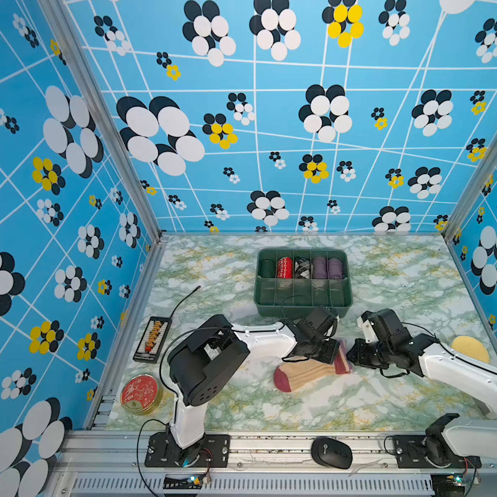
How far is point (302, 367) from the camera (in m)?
0.880
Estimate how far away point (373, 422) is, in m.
0.798
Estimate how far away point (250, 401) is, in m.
0.832
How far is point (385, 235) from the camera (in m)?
1.251
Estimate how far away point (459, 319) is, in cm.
98.6
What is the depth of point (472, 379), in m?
0.513
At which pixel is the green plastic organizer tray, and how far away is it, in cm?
(320, 297), 104.4 cm
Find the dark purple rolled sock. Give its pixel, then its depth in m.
(335, 266), 1.042 m
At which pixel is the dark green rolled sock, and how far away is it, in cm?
(267, 266), 105.7 cm
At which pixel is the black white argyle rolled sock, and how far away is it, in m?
(301, 265), 1.040 m
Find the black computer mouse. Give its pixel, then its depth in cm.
(329, 451), 72.9 cm
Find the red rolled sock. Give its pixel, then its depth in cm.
(285, 264), 105.4 cm
